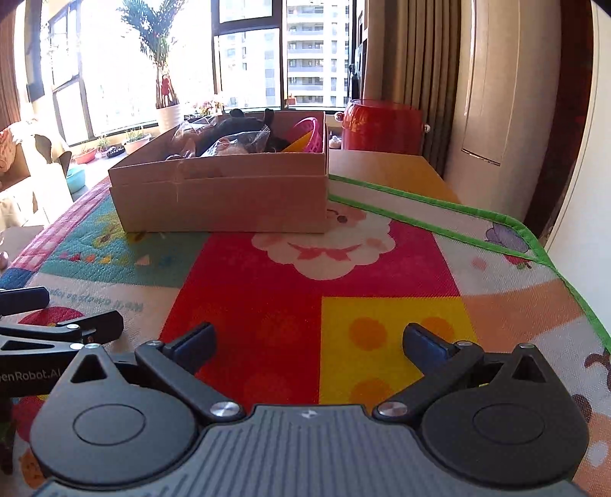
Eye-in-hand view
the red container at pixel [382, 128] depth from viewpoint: 31.1 inches
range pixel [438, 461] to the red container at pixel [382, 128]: 35.3 inches
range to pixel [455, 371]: 2.8 inches
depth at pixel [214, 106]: 94.4 inches
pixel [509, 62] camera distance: 20.7 inches
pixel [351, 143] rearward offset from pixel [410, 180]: 20.3 inches
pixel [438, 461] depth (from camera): 1.6 inches
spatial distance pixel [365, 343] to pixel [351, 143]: 32.2 inches
